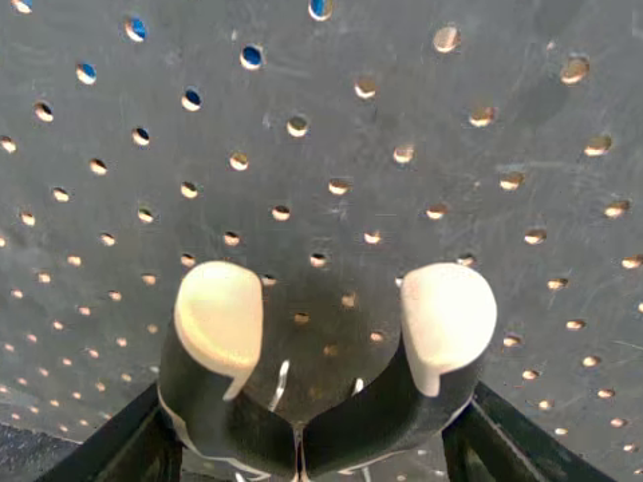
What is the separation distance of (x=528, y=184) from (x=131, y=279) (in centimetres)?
12.0

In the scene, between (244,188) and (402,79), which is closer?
(402,79)

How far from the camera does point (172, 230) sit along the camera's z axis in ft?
0.41

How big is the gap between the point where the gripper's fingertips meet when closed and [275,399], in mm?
83

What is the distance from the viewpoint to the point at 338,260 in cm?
12.5

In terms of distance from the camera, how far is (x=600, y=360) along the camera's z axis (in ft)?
0.45

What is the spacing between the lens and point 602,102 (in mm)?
92

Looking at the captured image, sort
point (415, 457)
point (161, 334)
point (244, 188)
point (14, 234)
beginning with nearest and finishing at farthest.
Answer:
point (244, 188), point (14, 234), point (161, 334), point (415, 457)

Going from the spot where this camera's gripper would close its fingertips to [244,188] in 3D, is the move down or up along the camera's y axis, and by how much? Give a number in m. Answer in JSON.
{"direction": "up", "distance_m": 0.050}

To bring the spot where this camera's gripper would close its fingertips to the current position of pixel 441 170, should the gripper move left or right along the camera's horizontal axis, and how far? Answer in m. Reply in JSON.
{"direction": "right", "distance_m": 0.033}

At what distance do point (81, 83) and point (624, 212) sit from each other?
0.13 m

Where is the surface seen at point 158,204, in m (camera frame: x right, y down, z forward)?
(-0.046, -0.010, 0.120)

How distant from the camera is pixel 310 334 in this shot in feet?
0.48

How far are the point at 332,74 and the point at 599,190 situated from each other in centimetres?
6.8

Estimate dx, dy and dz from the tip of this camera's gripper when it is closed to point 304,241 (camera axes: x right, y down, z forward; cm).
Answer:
(-0.1, -3.6, 2.6)

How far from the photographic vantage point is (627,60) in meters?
0.09

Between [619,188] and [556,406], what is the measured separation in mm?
89

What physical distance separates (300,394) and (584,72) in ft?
0.45

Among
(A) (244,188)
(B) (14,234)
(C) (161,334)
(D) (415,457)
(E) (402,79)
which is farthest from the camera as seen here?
(D) (415,457)

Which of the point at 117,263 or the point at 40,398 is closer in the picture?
the point at 117,263

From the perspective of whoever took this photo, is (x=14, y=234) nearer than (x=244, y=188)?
No

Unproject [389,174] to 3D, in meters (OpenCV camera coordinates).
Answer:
(0.016, -0.016, 0.107)

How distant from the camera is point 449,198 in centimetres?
10.9

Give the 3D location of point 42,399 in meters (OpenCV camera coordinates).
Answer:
(-0.134, 0.076, 0.200)

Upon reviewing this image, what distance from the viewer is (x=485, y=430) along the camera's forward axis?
0.09 m

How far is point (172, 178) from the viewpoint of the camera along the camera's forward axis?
0.375ft

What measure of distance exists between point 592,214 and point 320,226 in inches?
2.63
